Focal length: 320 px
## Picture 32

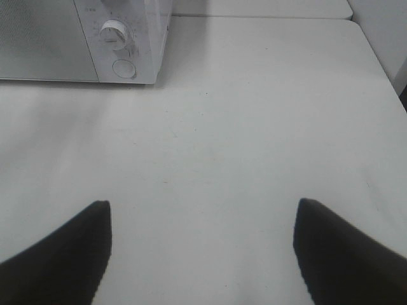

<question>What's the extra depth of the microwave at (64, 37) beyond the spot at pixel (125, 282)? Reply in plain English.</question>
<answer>Taking the spot at pixel (125, 282) as the reference, the microwave at (64, 37) is farther away by 12.1 centimetres.</answer>
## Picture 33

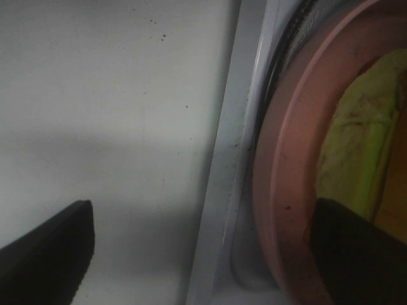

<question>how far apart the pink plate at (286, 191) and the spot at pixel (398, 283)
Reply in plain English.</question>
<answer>The spot at pixel (398, 283) lies at a distance from the pink plate at (286, 191) of about 11.5 centimetres.</answer>
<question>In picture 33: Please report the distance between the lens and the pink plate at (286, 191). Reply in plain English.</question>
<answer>The camera is separated from the pink plate at (286, 191) by 18.8 centimetres.</answer>
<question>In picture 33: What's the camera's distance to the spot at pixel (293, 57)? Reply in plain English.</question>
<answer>The depth of the spot at pixel (293, 57) is 17.7 centimetres.</answer>
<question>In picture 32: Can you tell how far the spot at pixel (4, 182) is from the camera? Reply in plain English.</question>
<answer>The z-distance from the camera to the spot at pixel (4, 182) is 41.7 centimetres.</answer>
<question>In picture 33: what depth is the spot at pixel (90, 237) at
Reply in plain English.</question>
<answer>The spot at pixel (90, 237) has a depth from the camera of 11.5 centimetres.</answer>
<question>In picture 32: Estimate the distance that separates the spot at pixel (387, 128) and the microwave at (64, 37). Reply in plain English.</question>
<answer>The segment joining the spot at pixel (387, 128) and the microwave at (64, 37) has a length of 49.6 centimetres.</answer>
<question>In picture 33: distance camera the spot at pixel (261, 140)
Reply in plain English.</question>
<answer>The spot at pixel (261, 140) appears at a camera distance of 16.6 centimetres.</answer>
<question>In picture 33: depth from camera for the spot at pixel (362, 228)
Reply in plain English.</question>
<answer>The z-distance from the camera to the spot at pixel (362, 228) is 9.4 centimetres.</answer>
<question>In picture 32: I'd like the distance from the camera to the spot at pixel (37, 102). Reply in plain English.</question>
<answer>The depth at the spot at pixel (37, 102) is 51.4 centimetres.</answer>
